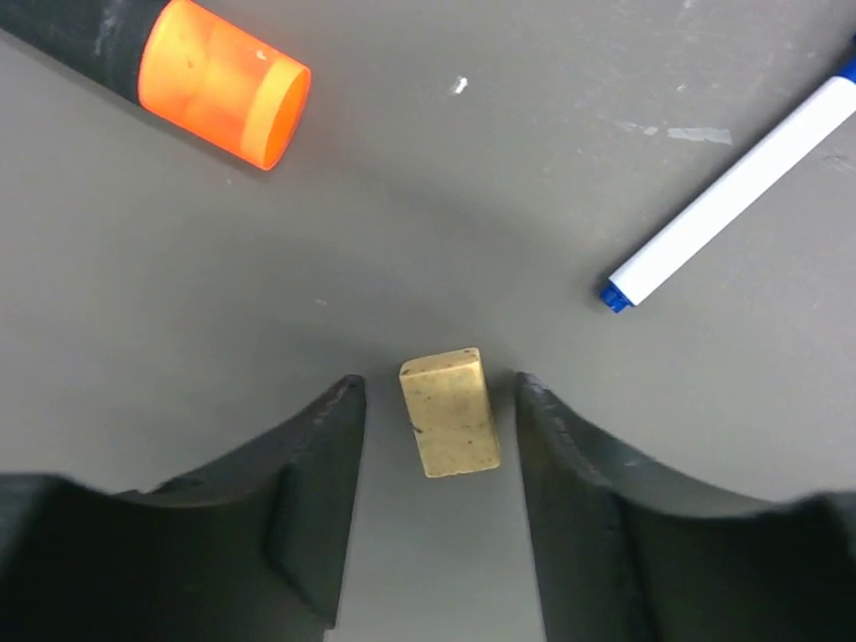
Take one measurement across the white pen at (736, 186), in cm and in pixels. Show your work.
Actual size ≈ 1.0 cm
Edge pixels: (724, 173), (751, 203)
Size in the image = √((751 - 724)² + (203 - 173)²) = 40 px
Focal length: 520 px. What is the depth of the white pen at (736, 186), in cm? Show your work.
Distance = focal length · actual size / size in the image = 520 · 1.0 / 40 = 13.0 cm
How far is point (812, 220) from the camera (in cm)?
13.2
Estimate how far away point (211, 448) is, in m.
0.165
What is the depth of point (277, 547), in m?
0.075
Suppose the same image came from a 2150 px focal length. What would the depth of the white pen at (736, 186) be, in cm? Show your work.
Distance = focal length · actual size / size in the image = 2150 · 1.0 / 40 = 53.8 cm
